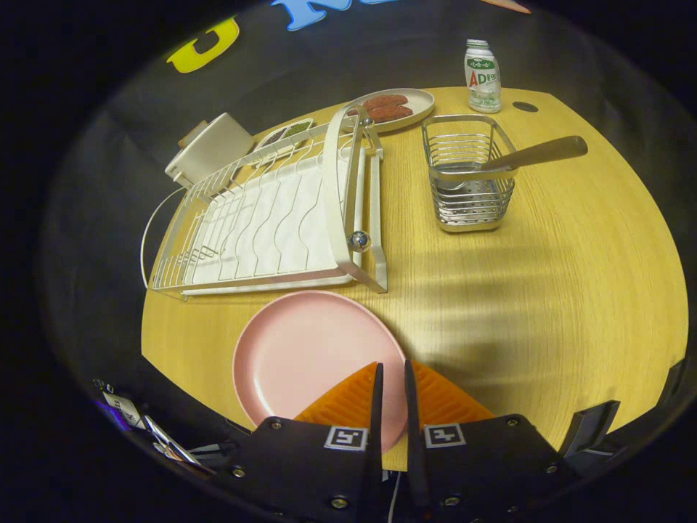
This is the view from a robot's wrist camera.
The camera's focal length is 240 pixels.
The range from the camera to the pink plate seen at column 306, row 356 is 0.222 m.
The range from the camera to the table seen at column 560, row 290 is 0.149 m.
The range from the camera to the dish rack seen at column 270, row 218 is 0.354 m.
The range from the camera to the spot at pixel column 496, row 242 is 0.201 m.
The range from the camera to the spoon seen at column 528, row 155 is 0.102 m.
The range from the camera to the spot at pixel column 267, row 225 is 0.349 m.
